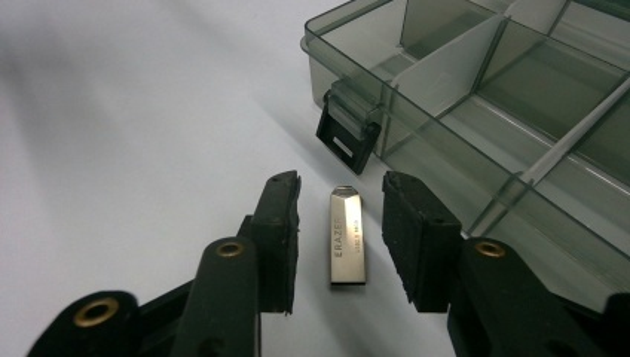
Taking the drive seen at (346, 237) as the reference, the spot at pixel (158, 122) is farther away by 4 cm.
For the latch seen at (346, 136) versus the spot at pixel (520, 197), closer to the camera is the spot at pixel (520, 197).
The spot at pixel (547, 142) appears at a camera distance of 14 cm.
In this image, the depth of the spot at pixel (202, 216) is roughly 13 cm.
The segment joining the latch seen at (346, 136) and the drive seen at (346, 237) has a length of 4 cm.
